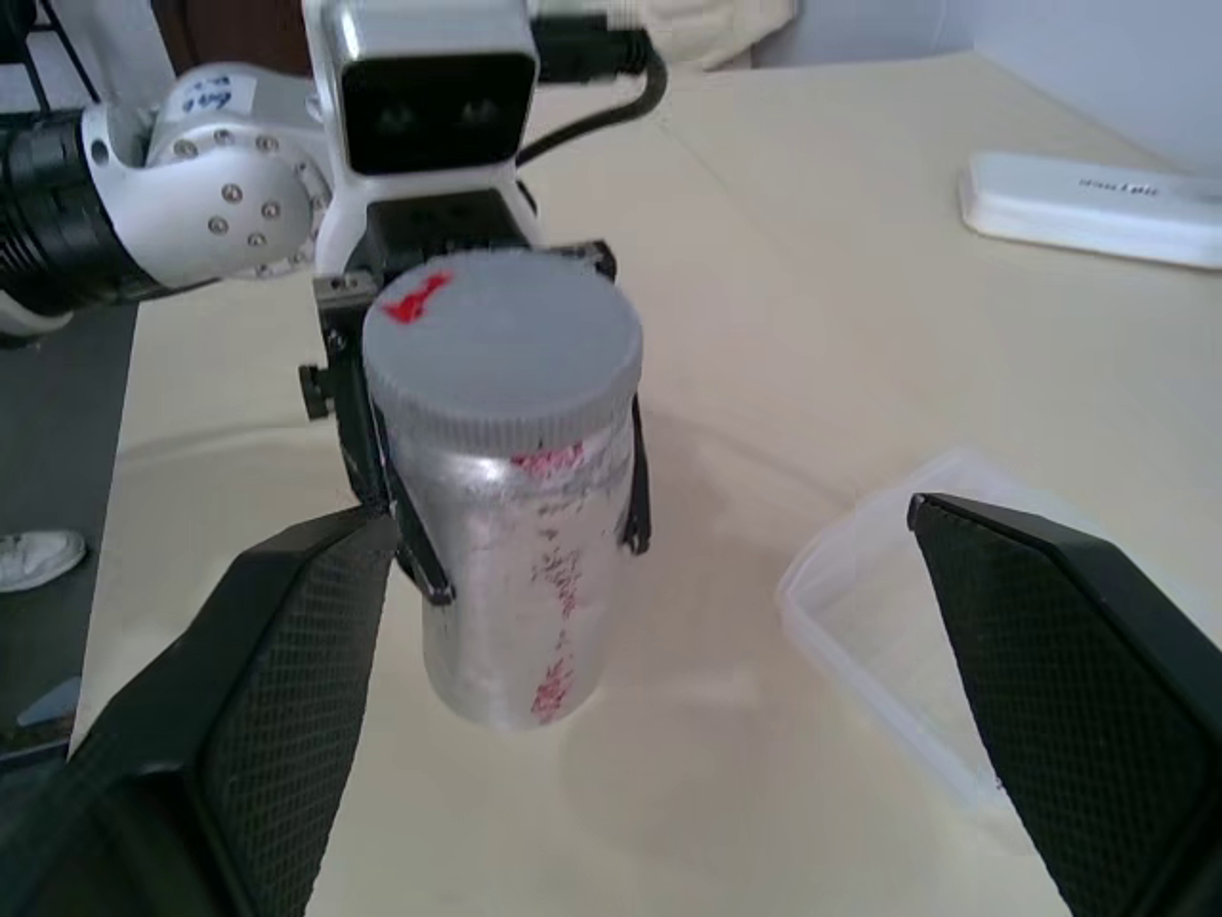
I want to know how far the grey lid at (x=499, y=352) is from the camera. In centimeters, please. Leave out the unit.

12.8

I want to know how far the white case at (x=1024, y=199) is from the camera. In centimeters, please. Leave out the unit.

53.4

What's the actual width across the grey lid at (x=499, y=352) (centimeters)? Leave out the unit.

4.7

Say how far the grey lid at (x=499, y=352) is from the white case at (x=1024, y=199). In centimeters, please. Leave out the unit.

54.3

